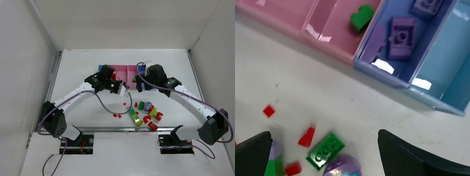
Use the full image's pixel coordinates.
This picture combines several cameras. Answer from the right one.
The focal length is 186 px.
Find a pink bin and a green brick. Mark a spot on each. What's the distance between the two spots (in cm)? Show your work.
Pink bin: pixel (334, 29), depth ≈ 29.2 cm
Green brick: pixel (325, 151), depth ≈ 30.7 cm
Difference in the image plane ≈ 19.6 cm
Depth difference = 30.7 - 29.2 = 1.5 cm
Distance = √(difference in the image plane² + depth difference²) = √(19.6² + 1.5²) = 19.7 cm
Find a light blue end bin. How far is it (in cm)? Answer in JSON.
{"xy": [456, 72], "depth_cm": 28.0}
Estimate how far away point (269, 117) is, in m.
0.319
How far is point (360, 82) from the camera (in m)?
0.300
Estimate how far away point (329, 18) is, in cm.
29.2
